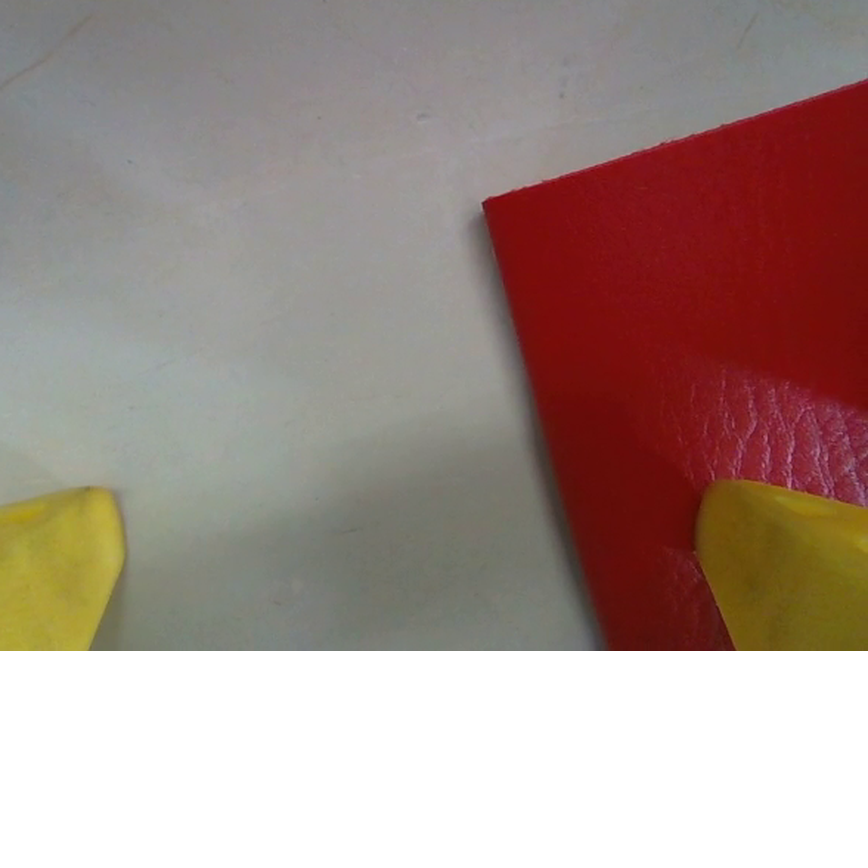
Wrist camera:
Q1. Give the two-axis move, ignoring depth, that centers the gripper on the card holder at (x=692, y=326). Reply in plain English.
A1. The lateral and vertical move bringing the gripper in line with the card holder at (x=692, y=326) is 47 mm to the right and 27 mm up.

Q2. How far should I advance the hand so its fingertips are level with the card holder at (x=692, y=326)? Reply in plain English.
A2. To be level with the card holder at (x=692, y=326), the gripper must still advance 14 mm.

